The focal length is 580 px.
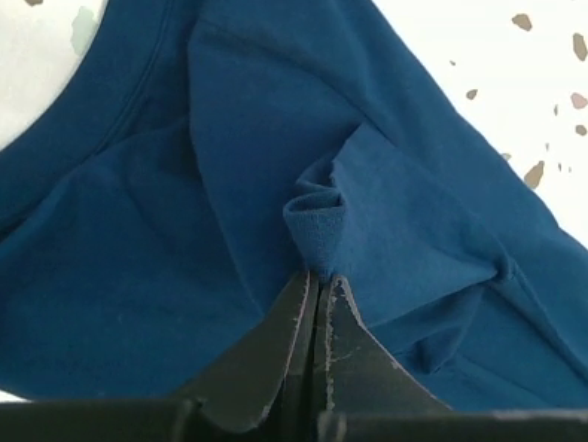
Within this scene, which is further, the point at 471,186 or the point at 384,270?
the point at 471,186

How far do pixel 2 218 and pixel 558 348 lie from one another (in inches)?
13.10

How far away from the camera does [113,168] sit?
0.772 ft

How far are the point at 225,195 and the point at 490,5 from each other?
217 millimetres

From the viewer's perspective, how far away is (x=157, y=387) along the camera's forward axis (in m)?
0.247

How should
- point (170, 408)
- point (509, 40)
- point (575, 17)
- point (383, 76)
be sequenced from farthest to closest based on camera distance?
point (575, 17) → point (509, 40) → point (383, 76) → point (170, 408)

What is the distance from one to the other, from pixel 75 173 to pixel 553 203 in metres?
0.300

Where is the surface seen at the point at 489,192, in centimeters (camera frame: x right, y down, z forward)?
(11.4, -1.6, 33.0)

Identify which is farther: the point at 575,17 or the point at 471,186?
the point at 575,17

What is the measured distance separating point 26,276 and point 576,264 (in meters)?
0.322

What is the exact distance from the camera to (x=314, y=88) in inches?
10.36

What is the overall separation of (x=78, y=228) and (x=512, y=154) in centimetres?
25.9

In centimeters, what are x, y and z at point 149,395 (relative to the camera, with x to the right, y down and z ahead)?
(-5.8, 7.0, 24.5)

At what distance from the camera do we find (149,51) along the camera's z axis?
0.800 ft

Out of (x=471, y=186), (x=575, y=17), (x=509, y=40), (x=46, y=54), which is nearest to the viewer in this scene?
(x=46, y=54)

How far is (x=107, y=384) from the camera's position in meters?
0.238

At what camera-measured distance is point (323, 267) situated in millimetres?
146

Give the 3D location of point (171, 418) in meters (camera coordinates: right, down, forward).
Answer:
(-0.007, 0.012, 0.037)

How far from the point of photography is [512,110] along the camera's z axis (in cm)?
35.5

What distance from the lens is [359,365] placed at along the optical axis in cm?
8.8

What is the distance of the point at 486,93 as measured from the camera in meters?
0.343

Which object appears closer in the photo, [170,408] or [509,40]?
[170,408]

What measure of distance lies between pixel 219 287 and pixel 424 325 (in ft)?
0.382
